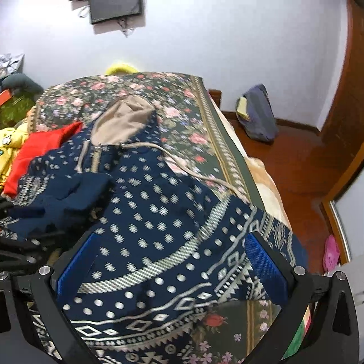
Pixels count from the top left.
Let me know the depth of the floral bed seen at (190, 111).
A: 0.19 meters
B: 0.32 meters
C: 0.53 meters
-> C
Checking: how far is the tan hood seen at (122, 120) from the navy hooded jacket seen at (159, 212)?
A: 0.23 meters
B: 0.47 meters
C: 0.11 meters
D: 0.06 meters
-> A
Going by depth from the camera, is point (160, 301) the nearer one relative to the navy hooded jacket seen at (159, 212)?
A: Yes
B: No
-> A
Given the grey bag seen at (256, 114) and point (91, 241), return the one closer to the camera.
A: point (91, 241)
B: the grey bag seen at (256, 114)
-> A
